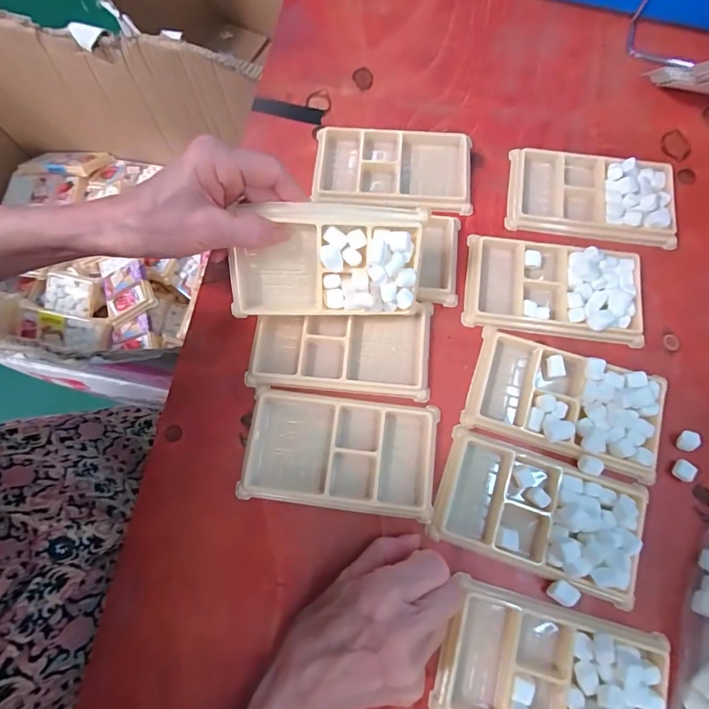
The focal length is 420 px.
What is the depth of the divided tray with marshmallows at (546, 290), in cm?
33.6
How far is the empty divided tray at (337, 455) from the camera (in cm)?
30.4
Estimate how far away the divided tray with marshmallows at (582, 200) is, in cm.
36.1
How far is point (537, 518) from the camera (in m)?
0.277
